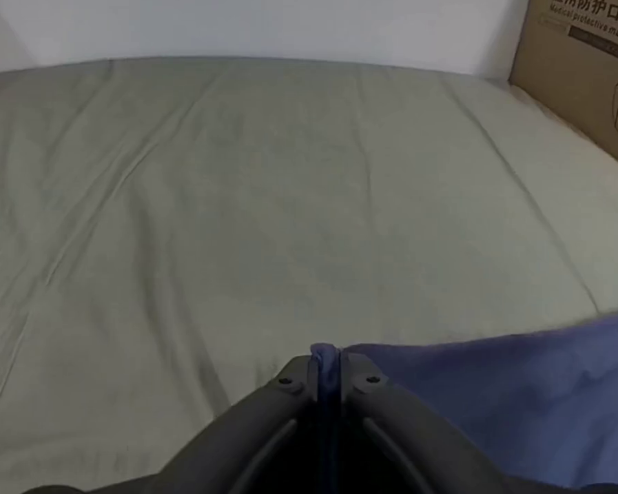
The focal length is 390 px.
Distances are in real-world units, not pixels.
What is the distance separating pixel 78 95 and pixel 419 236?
0.617 metres

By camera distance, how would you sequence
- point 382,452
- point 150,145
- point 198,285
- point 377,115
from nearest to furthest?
point 382,452, point 198,285, point 150,145, point 377,115

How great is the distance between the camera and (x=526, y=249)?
37.5 cm

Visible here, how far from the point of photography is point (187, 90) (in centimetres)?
62.8

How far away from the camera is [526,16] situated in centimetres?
84.7

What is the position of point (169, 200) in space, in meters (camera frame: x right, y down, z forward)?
(-0.142, -0.045, 0.383)

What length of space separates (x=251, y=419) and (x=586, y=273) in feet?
1.349

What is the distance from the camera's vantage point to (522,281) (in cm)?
33.8

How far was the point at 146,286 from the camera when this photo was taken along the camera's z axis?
0.296 meters

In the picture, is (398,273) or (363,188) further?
(363,188)

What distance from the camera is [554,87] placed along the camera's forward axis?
80.4cm

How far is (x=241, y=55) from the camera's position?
84.5 cm

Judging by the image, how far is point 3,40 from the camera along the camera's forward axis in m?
0.677

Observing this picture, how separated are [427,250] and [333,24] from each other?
707 mm

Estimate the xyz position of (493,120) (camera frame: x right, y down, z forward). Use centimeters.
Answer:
(35.3, -23.5, 66.5)

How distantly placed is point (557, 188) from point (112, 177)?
586 mm

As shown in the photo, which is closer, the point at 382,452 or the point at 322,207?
the point at 382,452

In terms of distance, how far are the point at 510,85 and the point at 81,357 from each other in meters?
1.122

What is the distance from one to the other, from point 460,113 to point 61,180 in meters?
0.662

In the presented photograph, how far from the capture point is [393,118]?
24.00 inches

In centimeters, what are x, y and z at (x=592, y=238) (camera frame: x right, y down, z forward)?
(34.9, -0.1, 40.3)

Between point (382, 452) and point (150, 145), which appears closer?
point (382, 452)

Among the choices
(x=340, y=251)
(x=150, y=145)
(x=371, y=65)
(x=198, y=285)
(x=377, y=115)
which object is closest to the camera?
(x=198, y=285)
